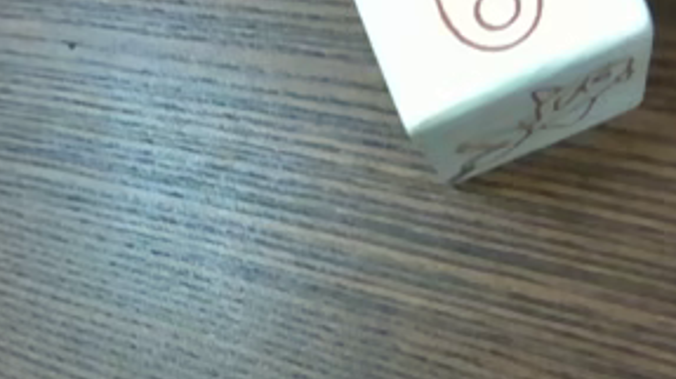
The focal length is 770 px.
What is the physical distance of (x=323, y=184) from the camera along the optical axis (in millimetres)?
132

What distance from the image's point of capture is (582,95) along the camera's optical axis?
0.344 feet

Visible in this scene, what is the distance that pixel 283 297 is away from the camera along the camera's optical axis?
13.0 cm

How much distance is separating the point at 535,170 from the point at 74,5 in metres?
0.100

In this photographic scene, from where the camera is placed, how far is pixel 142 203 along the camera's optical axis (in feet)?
0.471

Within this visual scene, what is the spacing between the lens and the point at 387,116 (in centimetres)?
13.2

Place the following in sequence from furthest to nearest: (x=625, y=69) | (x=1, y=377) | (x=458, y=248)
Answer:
(x=1, y=377), (x=458, y=248), (x=625, y=69)

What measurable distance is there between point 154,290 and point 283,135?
3.7 centimetres

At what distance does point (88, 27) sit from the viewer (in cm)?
15.7

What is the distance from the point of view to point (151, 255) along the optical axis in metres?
0.140

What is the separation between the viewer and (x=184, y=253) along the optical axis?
13.8cm

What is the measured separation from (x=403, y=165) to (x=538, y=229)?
2.4cm

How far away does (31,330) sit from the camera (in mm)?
146

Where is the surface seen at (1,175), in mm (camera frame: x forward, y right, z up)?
(157, -71, 3)

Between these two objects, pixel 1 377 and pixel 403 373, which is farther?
pixel 1 377

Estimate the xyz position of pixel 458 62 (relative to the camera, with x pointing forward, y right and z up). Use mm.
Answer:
(97, 14, 15)

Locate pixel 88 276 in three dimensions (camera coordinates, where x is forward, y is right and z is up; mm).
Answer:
(144, -48, -17)

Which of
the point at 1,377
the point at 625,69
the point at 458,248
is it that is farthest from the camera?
the point at 1,377

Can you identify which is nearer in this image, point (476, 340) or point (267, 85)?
point (476, 340)

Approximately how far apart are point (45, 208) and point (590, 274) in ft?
0.337

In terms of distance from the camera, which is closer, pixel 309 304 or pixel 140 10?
pixel 309 304

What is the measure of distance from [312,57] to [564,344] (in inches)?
2.56
